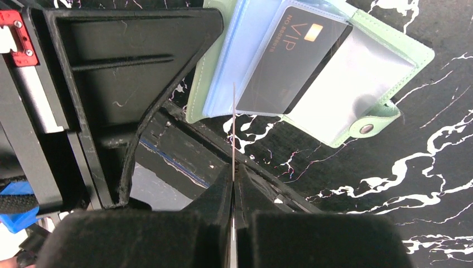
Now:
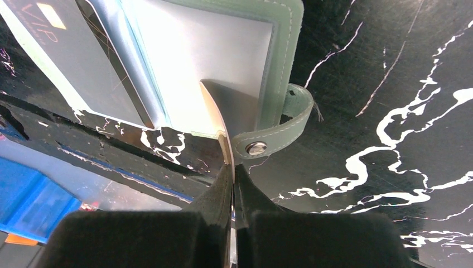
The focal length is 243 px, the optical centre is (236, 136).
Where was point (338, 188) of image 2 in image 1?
[375, 188]
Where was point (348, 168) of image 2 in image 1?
[393, 169]
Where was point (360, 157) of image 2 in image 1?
[406, 161]
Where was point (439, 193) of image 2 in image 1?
[448, 196]
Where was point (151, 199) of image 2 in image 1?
[169, 191]
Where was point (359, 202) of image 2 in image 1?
[385, 203]
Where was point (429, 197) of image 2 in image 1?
[439, 200]
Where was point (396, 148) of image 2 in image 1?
[434, 156]
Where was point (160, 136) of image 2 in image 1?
[248, 123]
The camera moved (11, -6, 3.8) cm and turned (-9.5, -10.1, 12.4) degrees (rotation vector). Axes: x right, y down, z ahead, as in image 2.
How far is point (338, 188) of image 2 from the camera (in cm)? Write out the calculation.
Match in image 1: (375, 188)
Lens distortion: small
Corrected for the turn = (375, 188) rotated by (9.5, 10.1, -12.4) degrees = (441, 112)
Disparity in x = 441 - 338 = 103 px
Pixels from centre = 441 - 236 = 205 px
Depth = (focal length · move right - pixels from centre · move ahead) / disparity = (243 · 11 - 205 · 3.8) / 103 = (2673 - 779) / 103 = 1894 / 103 = 18.4 cm
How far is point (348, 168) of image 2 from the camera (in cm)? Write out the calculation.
Match in image 1: (393, 169)
Lens distortion: small
Corrected for the turn = (393, 169) rotated by (9.5, 10.1, -12.4) degrees = (462, 86)
Disparity in x = 462 - 348 = 114 px
Pixels from centre = 462 - 236 = 226 px
Depth = (focal length · move right - pixels from centre · move ahead) / disparity = (243 · 11 - 226 · 3.8) / 114 = (2673 - 858.8) / 114 = 1814.2 / 114 = 15.9 cm
